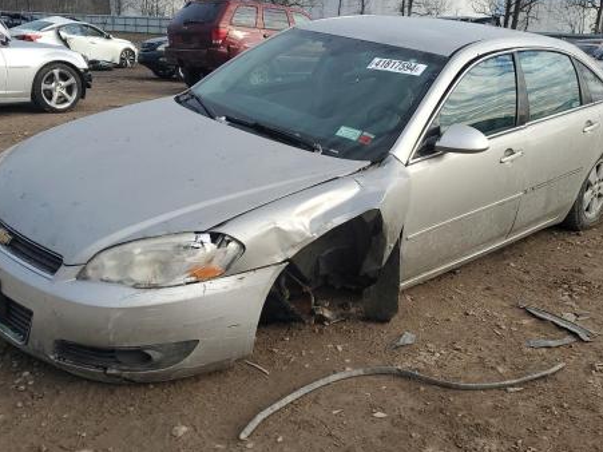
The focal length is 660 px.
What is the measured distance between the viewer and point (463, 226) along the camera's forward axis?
146 inches

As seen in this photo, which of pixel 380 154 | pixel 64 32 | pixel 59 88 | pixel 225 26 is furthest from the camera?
pixel 64 32

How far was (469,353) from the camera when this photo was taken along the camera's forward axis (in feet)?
10.9

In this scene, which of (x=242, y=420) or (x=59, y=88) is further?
(x=59, y=88)

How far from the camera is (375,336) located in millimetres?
3370

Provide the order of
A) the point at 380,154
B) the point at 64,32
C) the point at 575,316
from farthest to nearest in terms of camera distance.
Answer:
1. the point at 64,32
2. the point at 575,316
3. the point at 380,154

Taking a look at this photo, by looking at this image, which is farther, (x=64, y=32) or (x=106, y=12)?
(x=106, y=12)

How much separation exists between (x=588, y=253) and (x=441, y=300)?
1.63m

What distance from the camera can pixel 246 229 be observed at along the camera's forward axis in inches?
104

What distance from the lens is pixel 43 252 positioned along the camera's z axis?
2.63 m

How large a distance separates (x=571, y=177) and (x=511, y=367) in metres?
1.92

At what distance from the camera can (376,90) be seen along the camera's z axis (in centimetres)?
356

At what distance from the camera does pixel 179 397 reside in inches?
109

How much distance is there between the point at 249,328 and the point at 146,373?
1.45 ft

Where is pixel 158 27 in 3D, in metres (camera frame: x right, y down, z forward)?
(-9.32, -12.94, 42.77)

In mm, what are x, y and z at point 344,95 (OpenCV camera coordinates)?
(235, -714, 3591)

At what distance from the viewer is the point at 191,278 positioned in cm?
256

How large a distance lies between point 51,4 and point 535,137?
74.6 metres

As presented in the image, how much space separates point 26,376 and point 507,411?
206 cm

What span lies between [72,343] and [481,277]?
2.67 meters

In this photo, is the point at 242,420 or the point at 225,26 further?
the point at 225,26

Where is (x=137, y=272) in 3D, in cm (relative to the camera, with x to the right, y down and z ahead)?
(-63, 17, 254)

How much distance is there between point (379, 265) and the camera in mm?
3176
